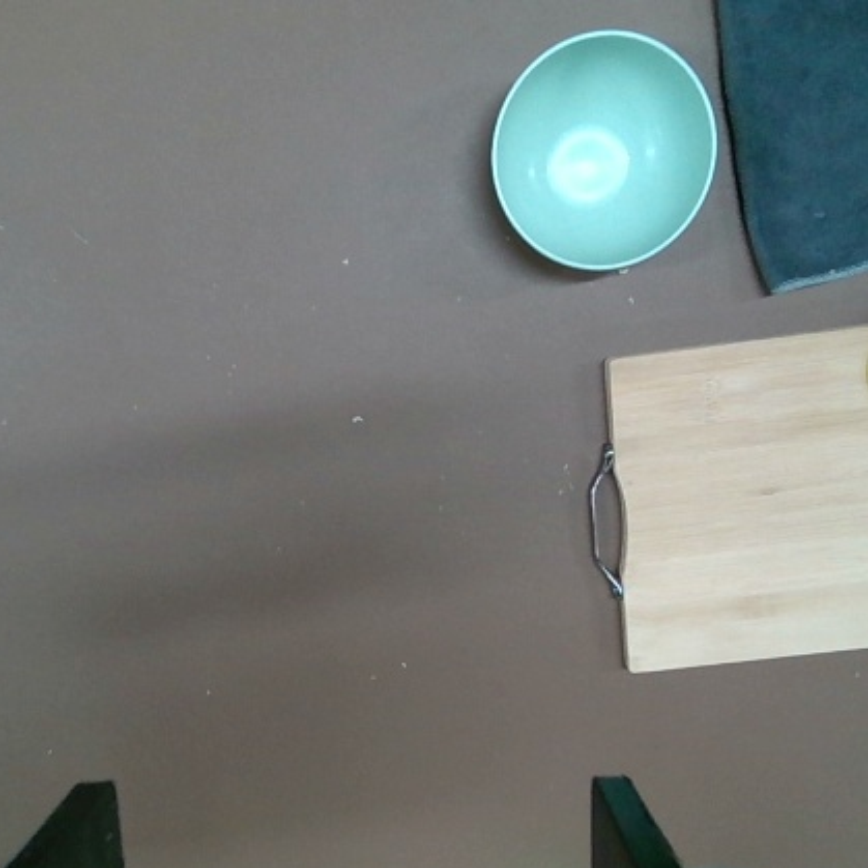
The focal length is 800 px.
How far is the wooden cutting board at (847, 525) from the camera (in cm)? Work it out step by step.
Physical size ≈ 23.5 cm
Edges: (827, 332), (860, 647)
Size in the image = √((860 - 827)² + (647 - 332)²) = 317 px
Distance = focal length · physical size / size in the image = 800 · 23.5 / 317 = 59.3 cm
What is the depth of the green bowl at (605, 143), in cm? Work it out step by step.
Physical size ≈ 13.2 cm
Edges: (525, 71), (683, 229)
Size in the image = √((683 - 525)² + (229 - 71)²) = 223 px
Distance = focal length · physical size / size in the image = 800 · 13.2 / 223 = 47.4 cm
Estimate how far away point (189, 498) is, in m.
0.59
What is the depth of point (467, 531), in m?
0.59
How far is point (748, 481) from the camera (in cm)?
56.2
